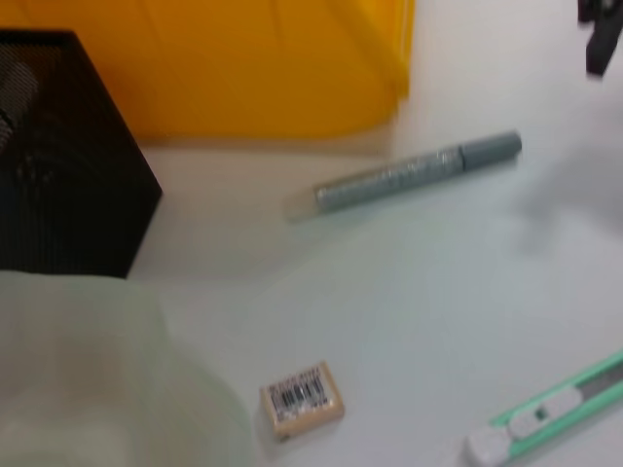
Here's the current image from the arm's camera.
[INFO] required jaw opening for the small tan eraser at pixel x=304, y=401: 1.2 inches
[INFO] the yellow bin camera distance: 12.0 inches
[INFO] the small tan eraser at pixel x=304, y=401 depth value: 10.0 inches
